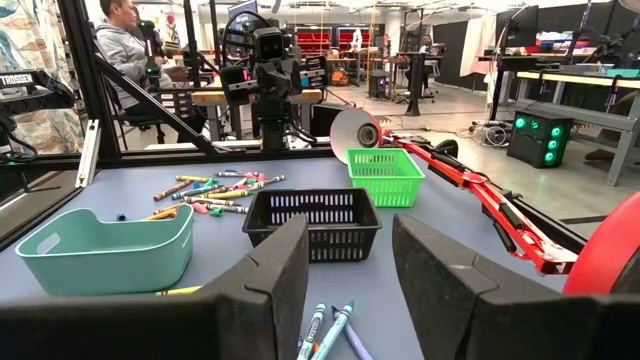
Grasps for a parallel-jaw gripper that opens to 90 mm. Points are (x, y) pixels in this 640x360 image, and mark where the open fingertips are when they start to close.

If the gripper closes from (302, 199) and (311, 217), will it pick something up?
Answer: Yes

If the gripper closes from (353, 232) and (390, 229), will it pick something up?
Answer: Yes

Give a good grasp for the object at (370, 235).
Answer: [[233, 234], [271, 232]]

